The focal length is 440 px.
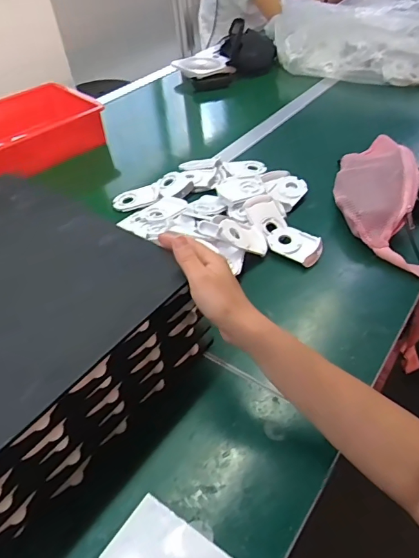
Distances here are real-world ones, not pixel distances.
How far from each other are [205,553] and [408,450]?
0.204 m

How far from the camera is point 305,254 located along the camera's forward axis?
0.653 metres

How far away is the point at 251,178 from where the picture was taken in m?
0.789

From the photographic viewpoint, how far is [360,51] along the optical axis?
3.691 ft

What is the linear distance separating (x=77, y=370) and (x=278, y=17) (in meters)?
1.322

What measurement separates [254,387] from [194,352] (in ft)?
0.282

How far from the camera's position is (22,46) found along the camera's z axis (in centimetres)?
133.2

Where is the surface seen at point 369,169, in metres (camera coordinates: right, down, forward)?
(0.280, -0.193, 0.734)

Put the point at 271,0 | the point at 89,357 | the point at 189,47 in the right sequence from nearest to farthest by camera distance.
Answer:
1. the point at 89,357
2. the point at 189,47
3. the point at 271,0

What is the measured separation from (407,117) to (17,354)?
1115 millimetres

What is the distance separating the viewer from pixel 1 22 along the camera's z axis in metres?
1.271

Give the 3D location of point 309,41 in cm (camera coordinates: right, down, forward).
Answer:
(28.5, -68.0, 120.2)

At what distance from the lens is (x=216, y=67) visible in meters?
1.220

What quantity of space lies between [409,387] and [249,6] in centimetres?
146.6

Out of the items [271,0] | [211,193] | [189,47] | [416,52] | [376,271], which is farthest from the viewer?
[271,0]

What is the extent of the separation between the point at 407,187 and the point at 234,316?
42.6 cm

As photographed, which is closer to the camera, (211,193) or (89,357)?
(89,357)

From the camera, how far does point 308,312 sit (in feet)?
2.035

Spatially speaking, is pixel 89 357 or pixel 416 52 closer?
pixel 89 357

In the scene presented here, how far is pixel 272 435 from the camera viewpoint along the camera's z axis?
1.570 feet

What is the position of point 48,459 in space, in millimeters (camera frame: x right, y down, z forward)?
(-144, 161, 418)

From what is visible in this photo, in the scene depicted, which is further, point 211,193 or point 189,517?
point 211,193

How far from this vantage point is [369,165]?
0.737 meters
